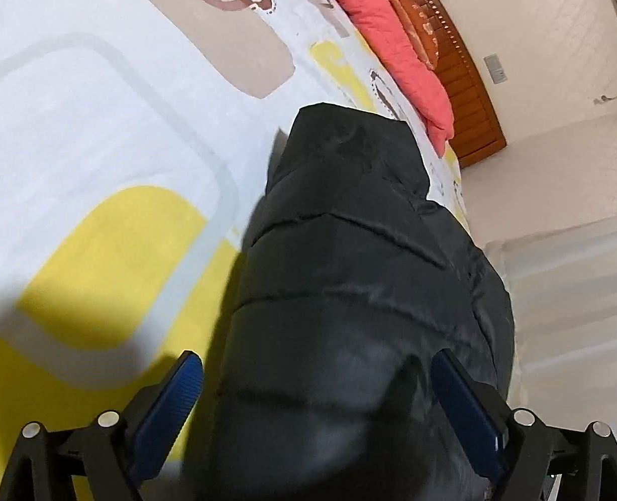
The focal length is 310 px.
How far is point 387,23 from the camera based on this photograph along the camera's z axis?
86.7 centimetres

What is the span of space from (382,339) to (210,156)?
0.141 metres

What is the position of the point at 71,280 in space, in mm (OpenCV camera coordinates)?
(-92, 10, 94)

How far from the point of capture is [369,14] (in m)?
0.828

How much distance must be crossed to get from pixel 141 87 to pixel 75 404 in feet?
0.537

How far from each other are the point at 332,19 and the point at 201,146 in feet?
2.186

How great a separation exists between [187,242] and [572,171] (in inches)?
67.44

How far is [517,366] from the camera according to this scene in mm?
763

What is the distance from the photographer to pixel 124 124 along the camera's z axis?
131mm

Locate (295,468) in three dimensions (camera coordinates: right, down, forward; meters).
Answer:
(-0.005, 0.072, 0.085)

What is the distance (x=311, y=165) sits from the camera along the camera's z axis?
170 mm

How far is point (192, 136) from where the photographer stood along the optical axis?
0.551ft

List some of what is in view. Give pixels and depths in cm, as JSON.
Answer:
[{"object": "black puffer jacket", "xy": [357, 268], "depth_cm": 13.2}, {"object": "wooden headboard", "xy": [458, 73], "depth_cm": 129.6}, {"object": "coral pillow", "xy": [393, 32], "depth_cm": 88.8}, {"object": "bed", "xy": [66, 148], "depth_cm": 10.2}]

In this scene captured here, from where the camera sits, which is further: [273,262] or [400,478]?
[273,262]

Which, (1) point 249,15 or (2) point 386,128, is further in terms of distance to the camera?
(1) point 249,15

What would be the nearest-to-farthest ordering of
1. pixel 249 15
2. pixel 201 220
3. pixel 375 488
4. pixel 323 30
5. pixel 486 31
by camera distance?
pixel 375 488
pixel 201 220
pixel 249 15
pixel 323 30
pixel 486 31

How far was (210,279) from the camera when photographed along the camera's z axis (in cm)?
15.3

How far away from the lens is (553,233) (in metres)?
0.928
